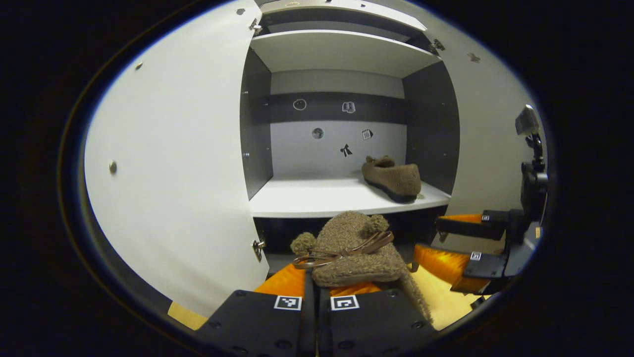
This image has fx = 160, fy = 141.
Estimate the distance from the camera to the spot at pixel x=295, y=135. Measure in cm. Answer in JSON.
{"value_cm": 51.2}
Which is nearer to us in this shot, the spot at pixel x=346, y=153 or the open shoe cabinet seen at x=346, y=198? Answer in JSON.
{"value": "open shoe cabinet seen at x=346, y=198"}
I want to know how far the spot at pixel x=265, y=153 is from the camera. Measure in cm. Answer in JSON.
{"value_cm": 45.6}
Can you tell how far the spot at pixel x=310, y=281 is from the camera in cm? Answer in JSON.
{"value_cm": 9.0}
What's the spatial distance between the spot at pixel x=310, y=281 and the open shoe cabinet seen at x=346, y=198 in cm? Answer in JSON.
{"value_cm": 25.7}
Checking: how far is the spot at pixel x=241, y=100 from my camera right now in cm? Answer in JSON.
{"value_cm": 26.3}
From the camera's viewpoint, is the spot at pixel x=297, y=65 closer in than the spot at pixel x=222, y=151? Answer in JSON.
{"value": false}
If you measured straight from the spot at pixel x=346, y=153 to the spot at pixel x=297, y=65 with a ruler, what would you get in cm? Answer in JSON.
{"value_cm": 39.8}
